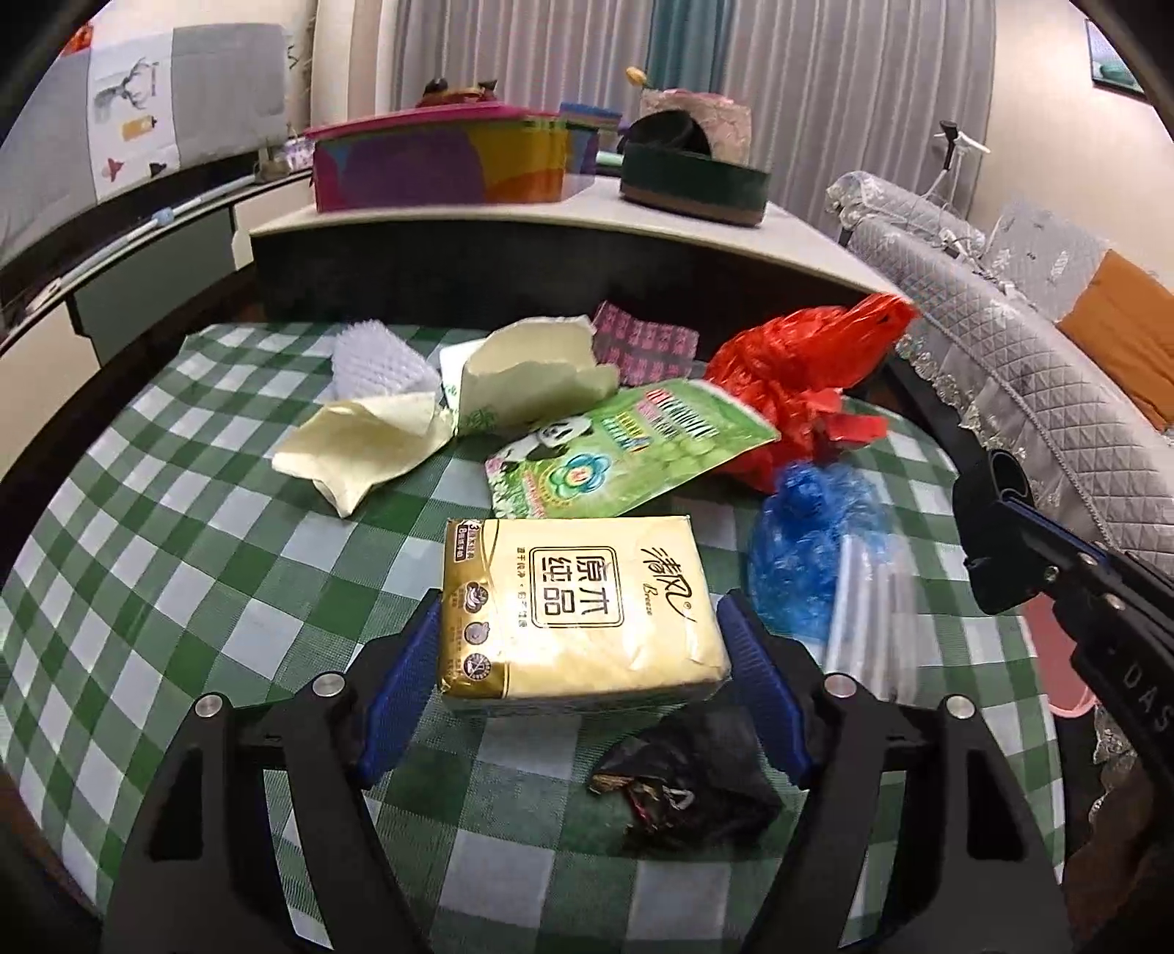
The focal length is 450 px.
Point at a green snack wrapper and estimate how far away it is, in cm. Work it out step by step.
Location: (650, 439)
Endpoints: (494, 510), (735, 398)
Apparent span = √((735 - 494)² + (510 - 398)²) = 266 px
Physical span ≈ 12.1 cm
Distance from the camera = focal length × physical span / apparent span = 450 × 12.1 / 266 = 20.5 cm
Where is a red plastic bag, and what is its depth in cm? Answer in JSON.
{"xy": [789, 365], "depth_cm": 20.5}
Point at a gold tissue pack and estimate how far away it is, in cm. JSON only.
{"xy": [556, 614], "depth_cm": 10.4}
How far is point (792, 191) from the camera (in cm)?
167.0
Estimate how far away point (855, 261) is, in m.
0.347
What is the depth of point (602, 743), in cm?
13.8
